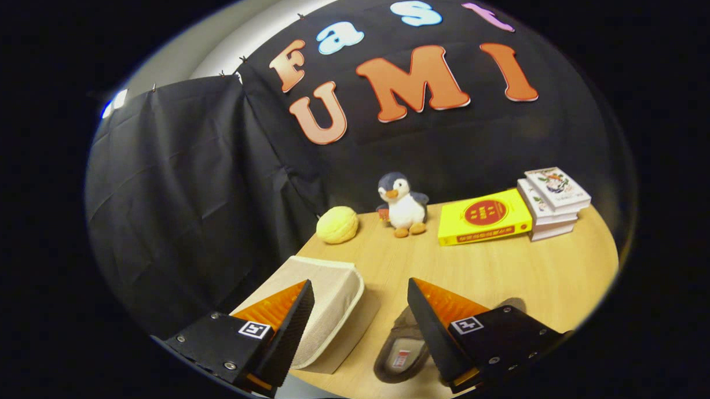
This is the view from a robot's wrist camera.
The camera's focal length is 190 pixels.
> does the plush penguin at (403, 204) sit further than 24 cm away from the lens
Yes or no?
yes
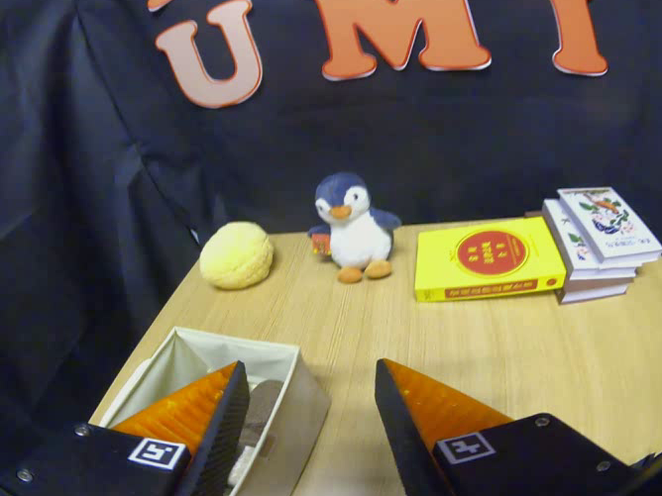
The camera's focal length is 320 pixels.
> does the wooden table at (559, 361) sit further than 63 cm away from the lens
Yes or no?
no
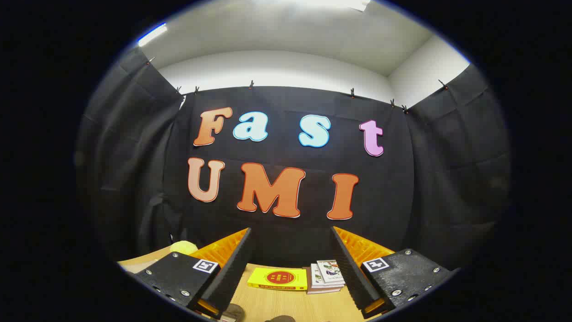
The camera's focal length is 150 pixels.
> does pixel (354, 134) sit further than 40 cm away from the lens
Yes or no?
yes
